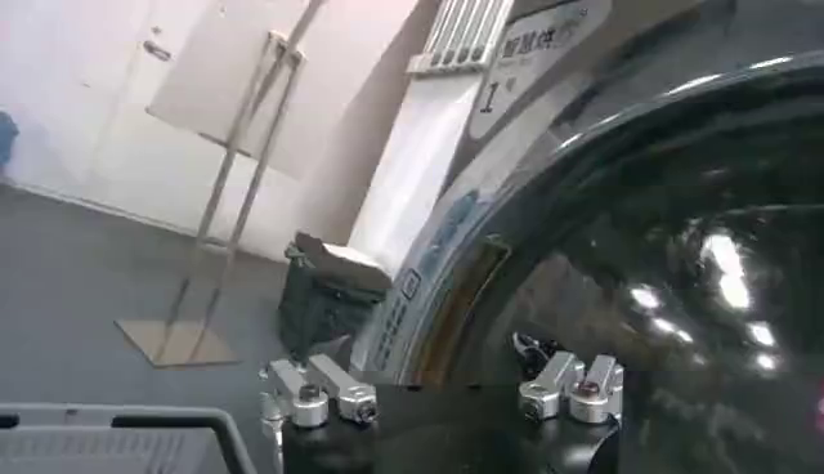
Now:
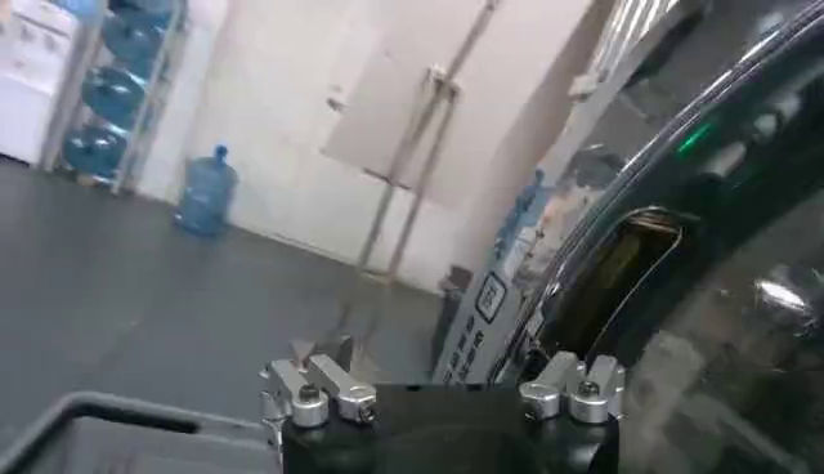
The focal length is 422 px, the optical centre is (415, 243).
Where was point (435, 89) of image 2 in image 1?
[277, 55]
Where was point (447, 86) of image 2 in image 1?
[289, 53]
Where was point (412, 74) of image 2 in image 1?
[252, 35]
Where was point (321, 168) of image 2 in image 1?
[139, 124]
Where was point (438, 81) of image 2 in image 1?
[281, 47]
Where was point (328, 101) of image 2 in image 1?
[145, 44]
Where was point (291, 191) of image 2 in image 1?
[100, 149]
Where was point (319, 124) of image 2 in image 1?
[134, 69]
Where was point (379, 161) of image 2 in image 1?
[217, 126]
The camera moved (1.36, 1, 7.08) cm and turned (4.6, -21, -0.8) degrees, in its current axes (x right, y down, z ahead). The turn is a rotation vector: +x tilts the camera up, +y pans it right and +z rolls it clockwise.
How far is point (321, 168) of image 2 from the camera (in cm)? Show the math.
Match in image 1: (139, 124)
Lens distortion: small
Corrected for the turn = (139, 124) rotated by (-4.6, 21, 0.8) degrees = (328, 172)
Shift in x = 328 - 321 = 7 px, too small to triangulate
Estimated depth ~ 300.4 cm
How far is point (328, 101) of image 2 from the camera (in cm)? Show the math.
Match in image 1: (145, 44)
Lens distortion: small
Corrected for the turn = (145, 44) rotated by (-4.6, 21, 0.8) degrees = (335, 106)
Shift in x = 335 - 328 = 7 px, too small to triangulate
Estimated depth ~ 293.4 cm
